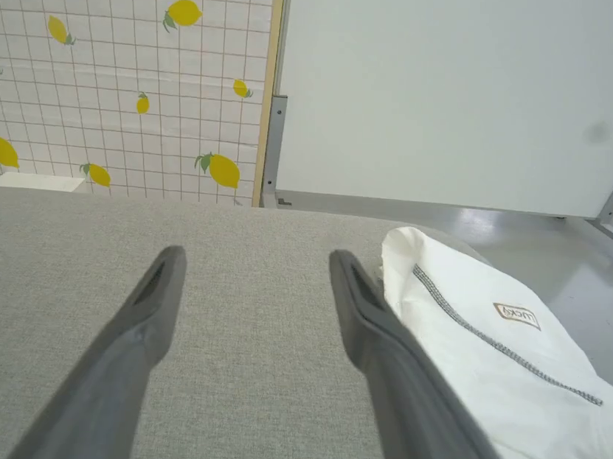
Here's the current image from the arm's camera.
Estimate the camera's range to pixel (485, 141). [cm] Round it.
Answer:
~118 centimeters
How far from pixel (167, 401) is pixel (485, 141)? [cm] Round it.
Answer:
~120 centimeters
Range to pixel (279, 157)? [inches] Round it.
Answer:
~43 inches
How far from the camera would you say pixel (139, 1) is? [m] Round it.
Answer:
~0.72 meters
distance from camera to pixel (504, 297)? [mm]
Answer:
~357 millimeters
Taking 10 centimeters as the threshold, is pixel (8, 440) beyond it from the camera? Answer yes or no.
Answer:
yes
